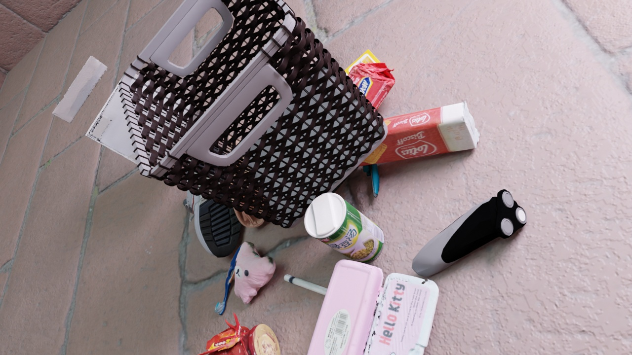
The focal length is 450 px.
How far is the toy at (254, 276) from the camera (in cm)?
77.8
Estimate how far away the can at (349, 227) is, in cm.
65.6
